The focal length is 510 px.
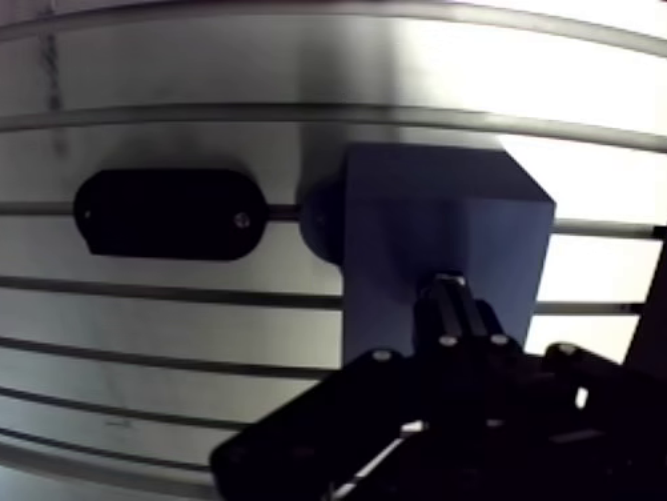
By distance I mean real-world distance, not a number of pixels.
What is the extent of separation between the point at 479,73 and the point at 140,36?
157mm

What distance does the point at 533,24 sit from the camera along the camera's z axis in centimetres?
20.8

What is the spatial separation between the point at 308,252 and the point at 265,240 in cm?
2.2

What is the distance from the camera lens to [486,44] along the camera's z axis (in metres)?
0.207

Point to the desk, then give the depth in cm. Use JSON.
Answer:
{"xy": [265, 67], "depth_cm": 21.8}

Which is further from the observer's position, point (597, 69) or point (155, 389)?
point (155, 389)

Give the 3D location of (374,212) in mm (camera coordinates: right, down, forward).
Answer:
(14, -13, 170)

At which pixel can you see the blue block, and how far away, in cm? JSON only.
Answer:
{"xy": [444, 219], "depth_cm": 17.1}

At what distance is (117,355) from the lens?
0.302 metres

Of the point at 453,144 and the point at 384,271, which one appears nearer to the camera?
the point at 384,271

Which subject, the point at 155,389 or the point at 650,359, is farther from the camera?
the point at 650,359

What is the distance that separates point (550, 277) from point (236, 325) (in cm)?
17.5

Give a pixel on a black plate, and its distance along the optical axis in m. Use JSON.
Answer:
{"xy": [168, 213], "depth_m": 0.240}

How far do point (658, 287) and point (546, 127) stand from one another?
1.442m

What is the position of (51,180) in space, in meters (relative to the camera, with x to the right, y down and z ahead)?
(-0.154, -0.038, 0.246)

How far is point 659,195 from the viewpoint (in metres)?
0.232

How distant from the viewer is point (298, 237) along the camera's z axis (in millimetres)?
255

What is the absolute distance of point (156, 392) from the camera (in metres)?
0.309

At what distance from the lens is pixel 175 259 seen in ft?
0.822

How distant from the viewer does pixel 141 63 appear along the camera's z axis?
21.8 centimetres
